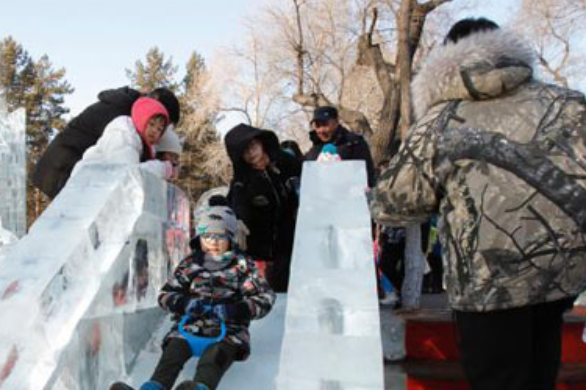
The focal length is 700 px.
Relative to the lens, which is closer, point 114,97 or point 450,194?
point 450,194

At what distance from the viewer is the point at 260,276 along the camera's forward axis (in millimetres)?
3695

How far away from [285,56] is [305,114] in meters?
2.15

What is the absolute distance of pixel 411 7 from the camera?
615 inches

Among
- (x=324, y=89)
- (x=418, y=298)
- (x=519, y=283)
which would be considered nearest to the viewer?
(x=519, y=283)

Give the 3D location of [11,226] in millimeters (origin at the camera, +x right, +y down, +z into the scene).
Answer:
(-2992, 332, 7132)

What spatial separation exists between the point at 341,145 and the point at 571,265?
281cm

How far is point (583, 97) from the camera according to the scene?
2506 millimetres

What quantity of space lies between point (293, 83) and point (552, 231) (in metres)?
22.6

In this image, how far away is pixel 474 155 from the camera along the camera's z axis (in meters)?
2.40

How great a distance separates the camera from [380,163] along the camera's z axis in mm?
15455

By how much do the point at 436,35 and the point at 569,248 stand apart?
19.6 m

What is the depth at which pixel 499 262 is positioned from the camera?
2.31m

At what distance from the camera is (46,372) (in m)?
2.39

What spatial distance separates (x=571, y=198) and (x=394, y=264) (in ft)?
10.3

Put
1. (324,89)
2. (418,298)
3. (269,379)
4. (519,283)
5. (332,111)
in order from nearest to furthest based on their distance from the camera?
1. (519,283)
2. (269,379)
3. (418,298)
4. (332,111)
5. (324,89)

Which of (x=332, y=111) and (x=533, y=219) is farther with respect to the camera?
(x=332, y=111)

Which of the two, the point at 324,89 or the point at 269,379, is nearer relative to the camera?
the point at 269,379

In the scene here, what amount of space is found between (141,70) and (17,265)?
48.7m

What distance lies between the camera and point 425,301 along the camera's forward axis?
4.88m

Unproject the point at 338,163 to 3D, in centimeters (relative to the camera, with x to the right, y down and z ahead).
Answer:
(21, -16, 366)

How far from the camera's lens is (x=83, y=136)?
4.40 meters

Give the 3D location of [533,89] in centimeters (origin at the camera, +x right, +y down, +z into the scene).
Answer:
(76, -34, 248)
